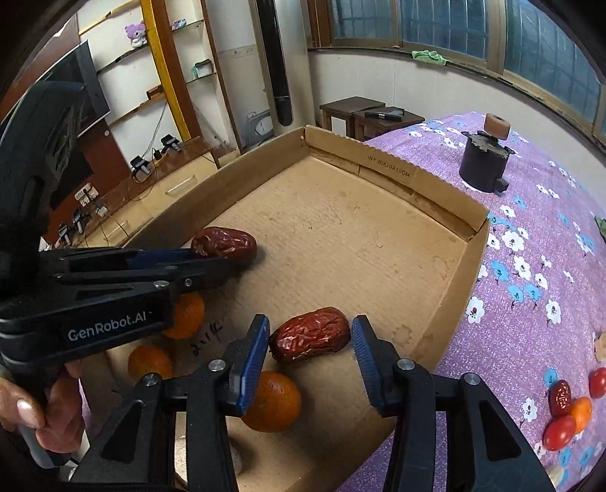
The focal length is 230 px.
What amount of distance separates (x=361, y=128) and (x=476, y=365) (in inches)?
52.64

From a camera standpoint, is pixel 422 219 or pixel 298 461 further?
pixel 422 219

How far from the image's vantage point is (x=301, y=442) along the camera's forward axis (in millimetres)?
100

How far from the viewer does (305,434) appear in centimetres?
10.3

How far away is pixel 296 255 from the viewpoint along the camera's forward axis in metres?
0.169

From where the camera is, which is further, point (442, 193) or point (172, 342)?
point (442, 193)

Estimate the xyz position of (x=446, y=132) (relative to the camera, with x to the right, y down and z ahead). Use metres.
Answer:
(0.229, -0.214, 0.296)

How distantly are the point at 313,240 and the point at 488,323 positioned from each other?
149 mm

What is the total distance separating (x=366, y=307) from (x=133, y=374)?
0.155 meters

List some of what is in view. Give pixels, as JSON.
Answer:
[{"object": "purple flowered cloth", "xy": [538, 265]}, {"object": "brown cap", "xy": [497, 127]}, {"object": "orange fruit", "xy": [582, 414]}]

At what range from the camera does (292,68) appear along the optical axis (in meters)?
1.227

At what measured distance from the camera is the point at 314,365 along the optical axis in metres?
0.126

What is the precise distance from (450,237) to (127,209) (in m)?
1.669

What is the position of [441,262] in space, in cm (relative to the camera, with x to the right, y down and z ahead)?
(10.3, 0.2, 16.1)

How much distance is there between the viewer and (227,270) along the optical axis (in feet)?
0.471

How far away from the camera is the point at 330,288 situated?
0.504 ft

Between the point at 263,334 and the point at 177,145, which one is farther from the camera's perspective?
the point at 177,145

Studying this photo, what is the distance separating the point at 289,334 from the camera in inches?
4.47
